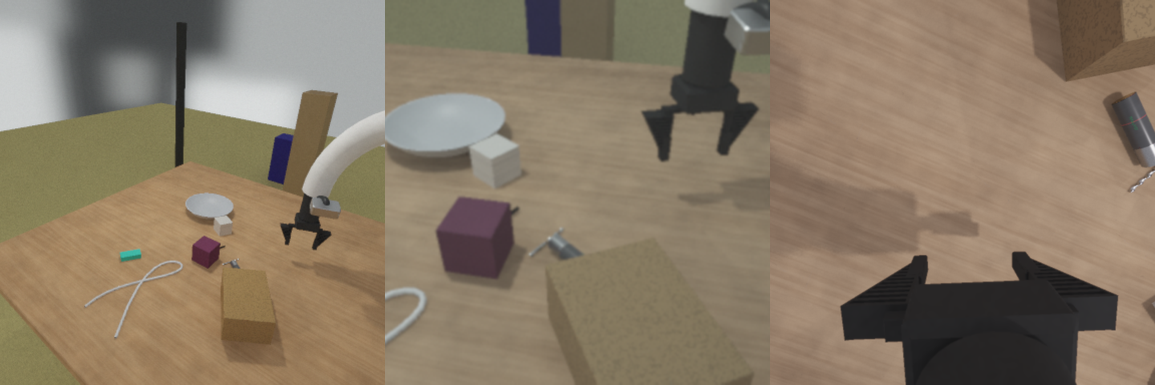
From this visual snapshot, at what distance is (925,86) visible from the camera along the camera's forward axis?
191mm

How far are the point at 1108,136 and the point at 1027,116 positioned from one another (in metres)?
0.08

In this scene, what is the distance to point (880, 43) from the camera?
0.603ft

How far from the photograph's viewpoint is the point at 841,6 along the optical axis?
0.18 meters

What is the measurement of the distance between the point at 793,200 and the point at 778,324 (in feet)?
0.42

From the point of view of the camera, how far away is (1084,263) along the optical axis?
22.3 cm

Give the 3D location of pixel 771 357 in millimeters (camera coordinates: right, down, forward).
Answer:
(-197, 170, 215)

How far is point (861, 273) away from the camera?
21.0 centimetres

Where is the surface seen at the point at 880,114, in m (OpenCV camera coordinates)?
(-0.074, -0.070, 0.191)

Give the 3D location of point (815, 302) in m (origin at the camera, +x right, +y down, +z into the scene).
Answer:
(-0.148, 0.110, 0.211)

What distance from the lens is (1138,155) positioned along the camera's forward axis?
20.3cm

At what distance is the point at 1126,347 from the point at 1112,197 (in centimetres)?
16.6

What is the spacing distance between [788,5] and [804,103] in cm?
7.9

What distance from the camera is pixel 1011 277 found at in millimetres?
220

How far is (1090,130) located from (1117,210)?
8.2cm

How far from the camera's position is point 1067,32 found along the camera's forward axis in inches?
7.15

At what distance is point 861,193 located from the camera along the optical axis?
0.654 ft
